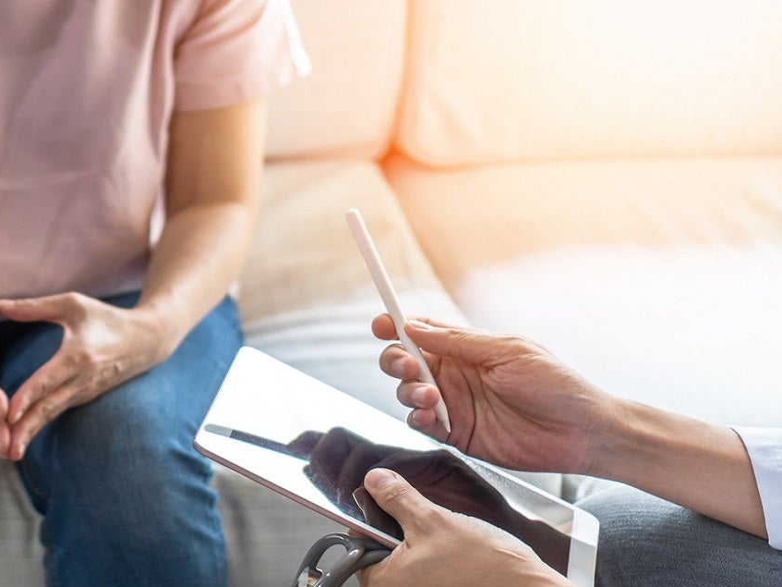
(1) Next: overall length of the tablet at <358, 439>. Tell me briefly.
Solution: I'd put the tablet at <358, 439> at 22.0 cm.
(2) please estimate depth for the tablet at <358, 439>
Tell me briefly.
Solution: The tablet at <358, 439> sits about 84.3 cm away.
